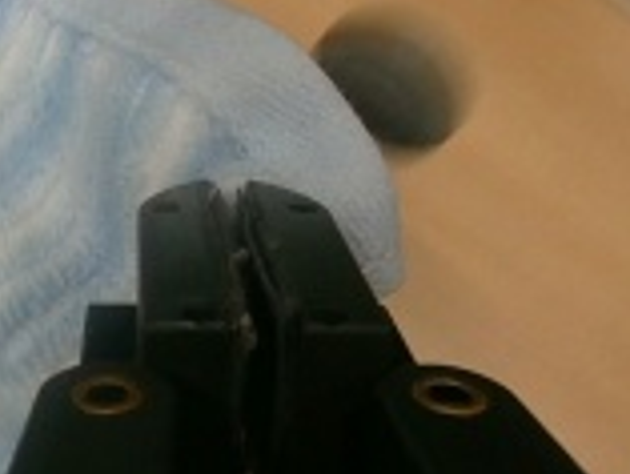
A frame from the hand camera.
Q: Distance of pixel [487, 403] relative to pixel [559, 311], in millimeters?
A: 212
Q: What is the true 3D distance from pixel [463, 435] to pixel [66, 435], in millimeters?
A: 31
Q: Give me the range from the camera to pixel [503, 331]. Answer in millimeters.
A: 271
Q: Is pixel [559, 311] less than 380 millimetres away from where the picture was taken?
A: yep
Q: Work out which of pixel [463, 435] and pixel [603, 431] is closer to the camera.
A: pixel [463, 435]
Q: How far off is pixel [439, 387] from whoever took this picture, in millimeters?
A: 77
